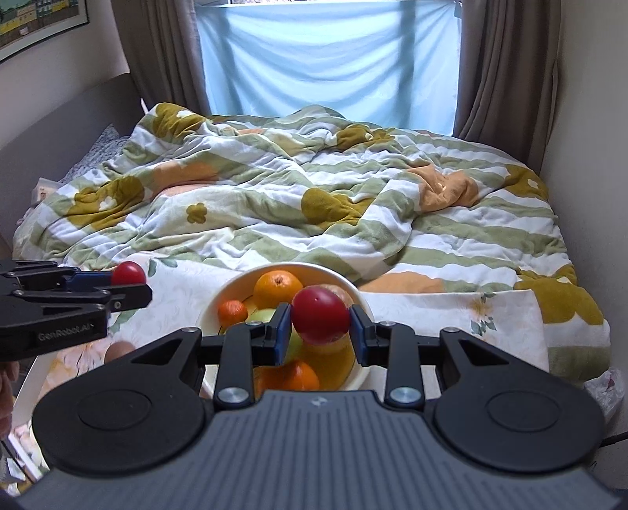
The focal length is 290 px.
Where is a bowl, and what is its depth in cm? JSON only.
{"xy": [238, 287], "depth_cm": 34.7}
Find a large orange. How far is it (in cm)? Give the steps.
Location: (278, 285)
Edge pixels: (252, 296), (299, 280)
Size in pixels = √((299 - 252)² + (296 - 280)²) = 50 px
Physical size ≈ 5.6 cm
Distance from the camera = focal length · physical size / size in pixels = 290 · 5.6 / 50 = 32.5 cm
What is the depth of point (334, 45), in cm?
115.6
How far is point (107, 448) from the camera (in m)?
0.03
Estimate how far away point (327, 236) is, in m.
0.64
